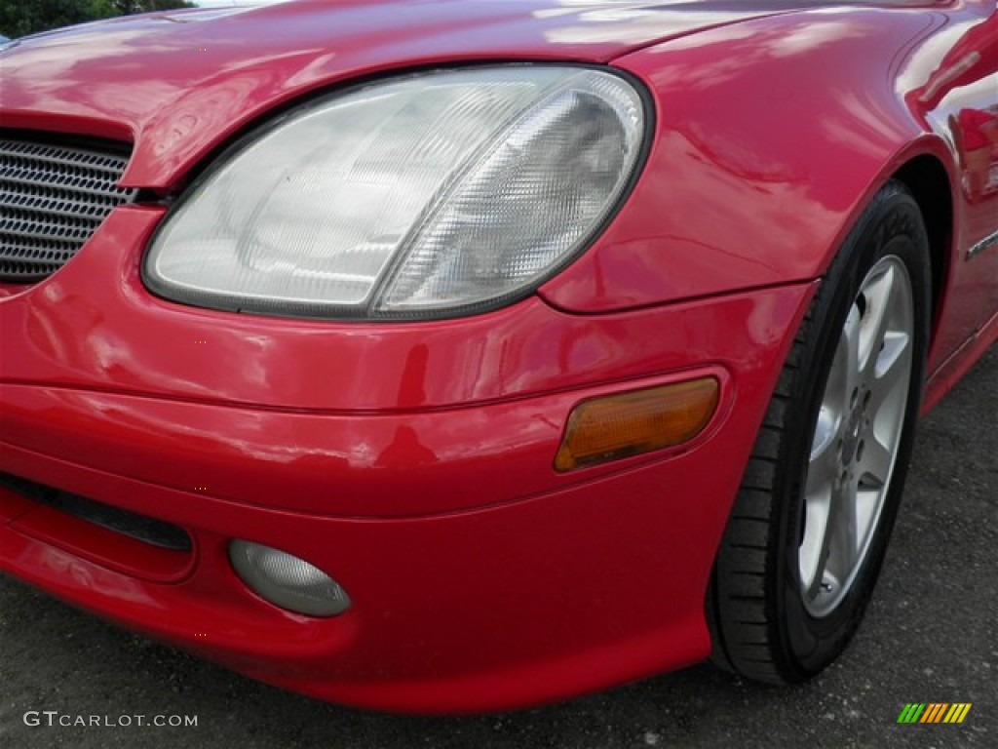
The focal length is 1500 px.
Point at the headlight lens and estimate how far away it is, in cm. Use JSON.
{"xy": [408, 198], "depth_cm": 153.1}
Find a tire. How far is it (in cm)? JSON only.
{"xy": [826, 457], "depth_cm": 181.3}
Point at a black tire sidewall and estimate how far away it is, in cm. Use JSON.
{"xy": [815, 374], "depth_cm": 162.6}
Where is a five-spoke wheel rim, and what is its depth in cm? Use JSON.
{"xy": [858, 438], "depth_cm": 191.7}
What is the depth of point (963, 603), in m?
2.06
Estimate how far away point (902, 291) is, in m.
1.89
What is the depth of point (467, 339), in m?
1.45
